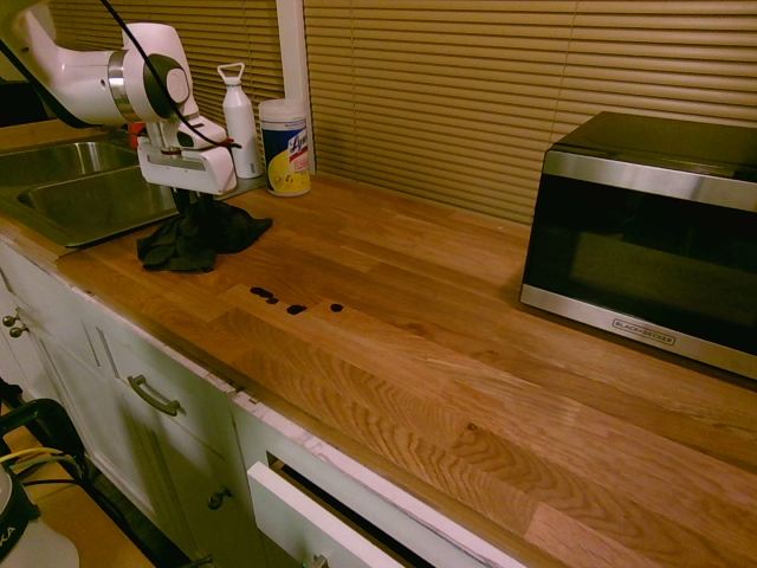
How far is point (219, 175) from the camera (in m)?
0.758
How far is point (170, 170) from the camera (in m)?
0.808
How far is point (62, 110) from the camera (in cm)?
63.7
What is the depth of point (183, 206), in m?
0.848
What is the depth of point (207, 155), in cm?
74.0
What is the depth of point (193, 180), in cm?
79.0
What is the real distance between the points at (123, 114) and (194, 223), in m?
0.259
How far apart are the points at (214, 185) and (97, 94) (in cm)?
20.1
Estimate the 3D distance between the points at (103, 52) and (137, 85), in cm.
7.3
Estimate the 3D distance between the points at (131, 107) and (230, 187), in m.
0.187
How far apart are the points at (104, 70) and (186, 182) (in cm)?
21.6
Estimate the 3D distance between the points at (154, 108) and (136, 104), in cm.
2.2
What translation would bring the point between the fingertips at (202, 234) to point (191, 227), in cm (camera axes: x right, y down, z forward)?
-2.0, -1.3, -0.6
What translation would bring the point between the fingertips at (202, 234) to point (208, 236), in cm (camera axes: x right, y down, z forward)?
1.7, 0.4, -1.7
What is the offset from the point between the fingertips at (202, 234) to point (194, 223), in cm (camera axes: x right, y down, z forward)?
-1.5, -2.2, -0.1
